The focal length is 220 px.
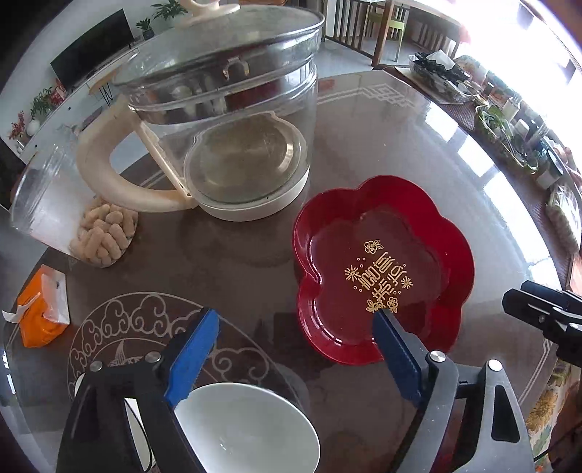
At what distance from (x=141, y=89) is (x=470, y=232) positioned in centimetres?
34.7

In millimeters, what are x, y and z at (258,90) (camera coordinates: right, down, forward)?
(-21, -90, 102)

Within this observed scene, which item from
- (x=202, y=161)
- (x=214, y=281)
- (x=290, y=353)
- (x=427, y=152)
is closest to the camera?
(x=202, y=161)

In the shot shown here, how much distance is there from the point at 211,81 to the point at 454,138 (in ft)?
1.28

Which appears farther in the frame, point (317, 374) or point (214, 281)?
point (214, 281)

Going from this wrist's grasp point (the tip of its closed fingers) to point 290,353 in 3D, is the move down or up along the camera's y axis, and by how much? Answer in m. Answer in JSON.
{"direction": "down", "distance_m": 0.056}

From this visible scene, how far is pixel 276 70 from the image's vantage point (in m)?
0.09

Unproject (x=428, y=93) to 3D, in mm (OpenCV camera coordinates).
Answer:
(376, -440, 428)

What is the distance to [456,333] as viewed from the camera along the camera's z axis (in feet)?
0.48

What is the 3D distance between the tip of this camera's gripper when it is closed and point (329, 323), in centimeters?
6.9

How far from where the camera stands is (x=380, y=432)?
0.499ft

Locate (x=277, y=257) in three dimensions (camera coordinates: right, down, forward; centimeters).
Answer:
(-1.6, 0.6, 21.2)

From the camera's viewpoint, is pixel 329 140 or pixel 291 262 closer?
pixel 291 262

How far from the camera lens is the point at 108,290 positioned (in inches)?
7.80

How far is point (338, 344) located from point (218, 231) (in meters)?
0.16

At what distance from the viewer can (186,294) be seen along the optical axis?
0.20 metres

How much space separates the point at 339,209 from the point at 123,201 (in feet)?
0.65

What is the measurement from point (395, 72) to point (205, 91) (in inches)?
27.08

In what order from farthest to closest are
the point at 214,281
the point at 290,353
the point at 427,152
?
1. the point at 427,152
2. the point at 214,281
3. the point at 290,353

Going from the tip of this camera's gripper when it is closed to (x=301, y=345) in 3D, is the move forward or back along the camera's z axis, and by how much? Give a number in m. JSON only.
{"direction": "forward", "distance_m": 0.055}

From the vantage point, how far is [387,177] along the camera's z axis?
19.2cm

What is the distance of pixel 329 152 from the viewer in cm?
25.5

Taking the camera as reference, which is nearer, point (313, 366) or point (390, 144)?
point (313, 366)

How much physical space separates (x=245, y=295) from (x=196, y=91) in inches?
6.64

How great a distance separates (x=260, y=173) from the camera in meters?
0.20

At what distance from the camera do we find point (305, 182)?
0.761 ft

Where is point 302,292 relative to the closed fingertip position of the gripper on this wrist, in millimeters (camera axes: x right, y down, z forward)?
(6, -4, 32)
